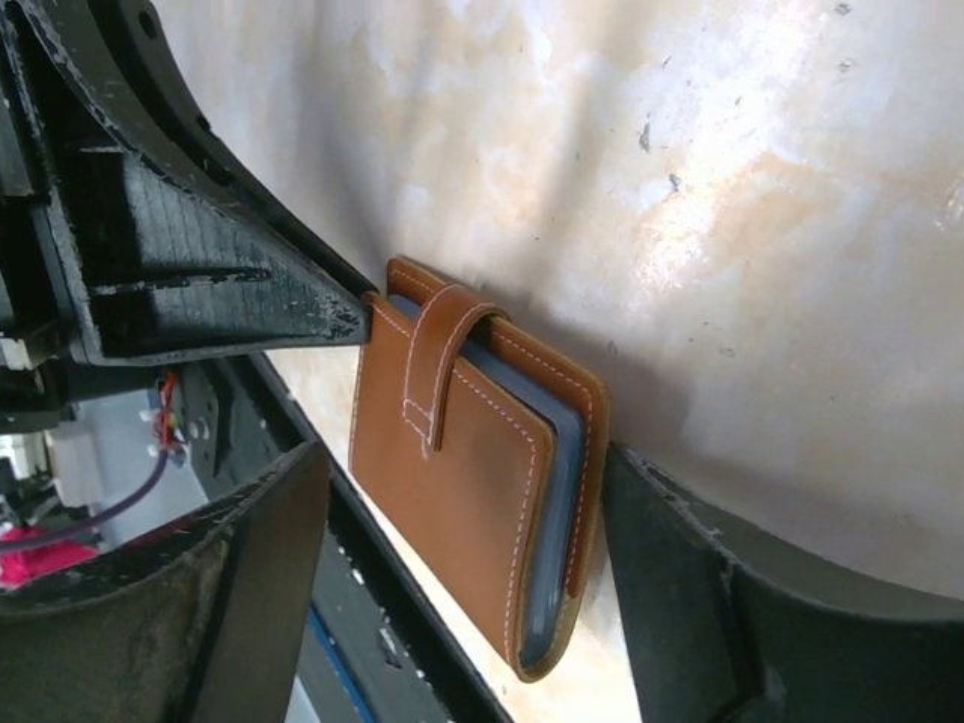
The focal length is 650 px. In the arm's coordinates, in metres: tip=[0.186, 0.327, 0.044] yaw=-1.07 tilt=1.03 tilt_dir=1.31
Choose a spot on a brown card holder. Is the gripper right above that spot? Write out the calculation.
Brown card holder: pixel (451, 445)
Spot straight below the gripper: (494, 446)
Offset right in the image ≈ -0.017 m
Offset up in the image ≈ -0.004 m
Image right, in the arm's axes = (cos(yaw), sin(yaw)) = (cos(-1.07), sin(-1.07)) = (0.480, -0.877)
Image up, in the arm's axes = (-sin(yaw), cos(yaw)) = (0.877, 0.480)
Move = offset right · image right + offset up · image up = -0.017 · (0.480, -0.877) + (-0.004) · (0.877, 0.480) = (-0.012, 0.013) m
Target = tip + move = (0.186, 0.327) + (-0.012, 0.013) = (0.174, 0.340) m
Length of the move = √((-0.012)² + 0.013²) = 0.018 m
Lined up (within 0.02 m)? 0.018 < 0.02, so yes
